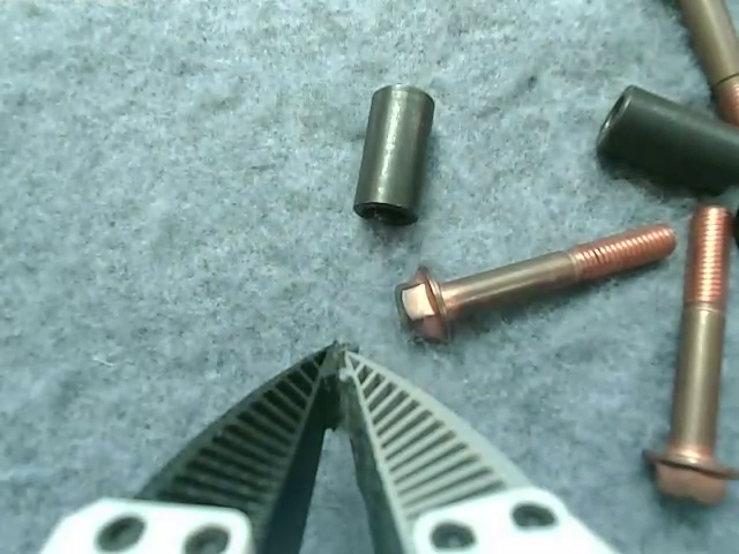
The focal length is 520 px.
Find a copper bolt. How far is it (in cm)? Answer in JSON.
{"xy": [430, 305], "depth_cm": 12.7}
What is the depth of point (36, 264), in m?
0.151
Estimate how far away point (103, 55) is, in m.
0.163
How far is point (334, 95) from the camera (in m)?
0.156
